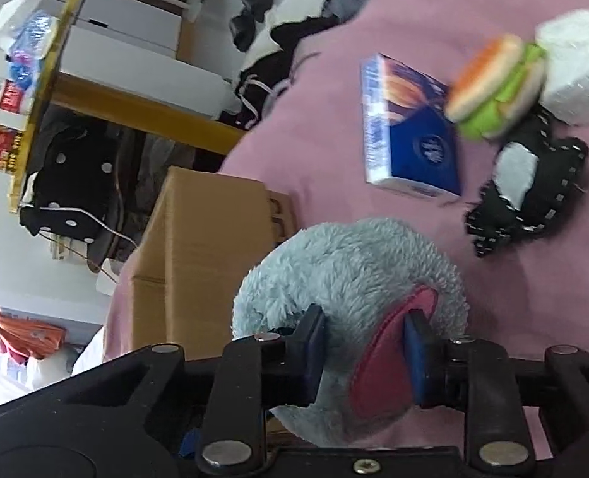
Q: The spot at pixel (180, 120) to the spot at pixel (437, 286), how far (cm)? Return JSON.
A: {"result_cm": 101.1}
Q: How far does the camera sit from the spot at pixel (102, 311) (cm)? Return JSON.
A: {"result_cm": 166.3}
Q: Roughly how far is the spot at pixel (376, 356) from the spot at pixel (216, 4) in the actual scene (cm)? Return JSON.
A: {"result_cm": 266.0}
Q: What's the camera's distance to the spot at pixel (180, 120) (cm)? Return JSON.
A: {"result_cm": 105.9}
